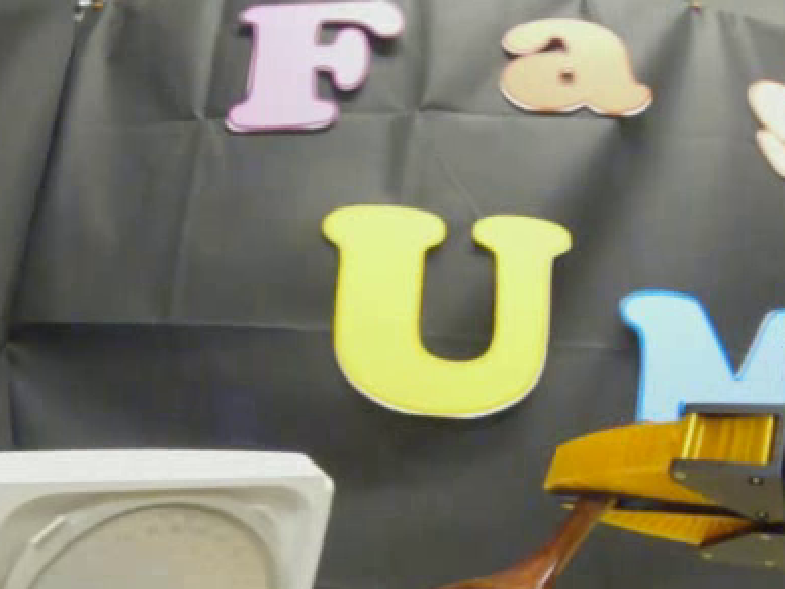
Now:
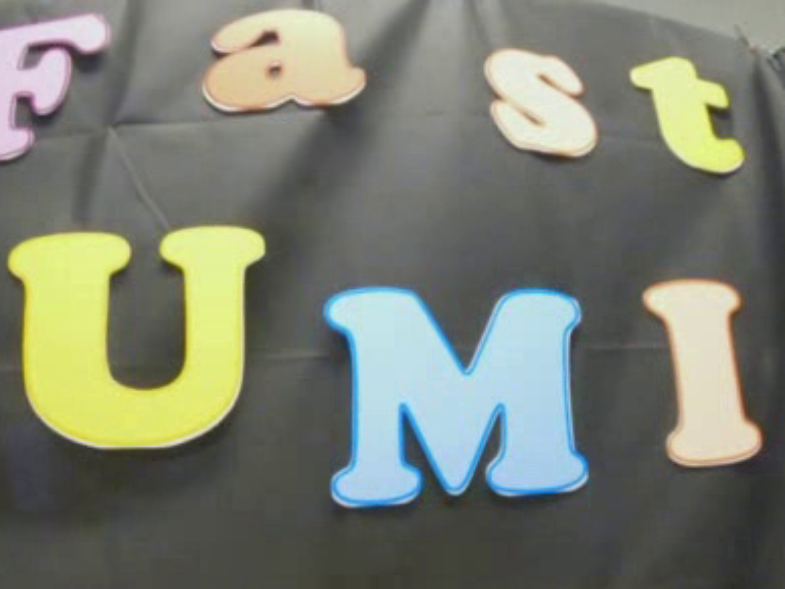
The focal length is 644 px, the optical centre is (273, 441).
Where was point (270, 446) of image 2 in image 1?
[555, 428]
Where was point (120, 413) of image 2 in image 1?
[427, 381]
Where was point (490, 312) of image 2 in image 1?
[759, 325]
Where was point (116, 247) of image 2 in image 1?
[432, 225]
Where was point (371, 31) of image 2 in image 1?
[647, 49]
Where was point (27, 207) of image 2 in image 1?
[332, 177]
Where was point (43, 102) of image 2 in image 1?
[345, 78]
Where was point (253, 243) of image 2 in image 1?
[561, 237]
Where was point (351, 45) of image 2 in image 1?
[632, 61]
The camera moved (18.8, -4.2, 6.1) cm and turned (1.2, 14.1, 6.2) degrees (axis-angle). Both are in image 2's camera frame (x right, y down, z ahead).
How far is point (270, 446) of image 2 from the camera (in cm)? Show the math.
Same point in image 1: (555, 428)
Lens distortion: too large to triangulate
Depth by eye ~ 84.1 cm
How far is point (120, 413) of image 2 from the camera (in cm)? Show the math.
Same point in image 1: (427, 381)
Lens distortion: too large to triangulate
Depth by eye ~ 83.6 cm
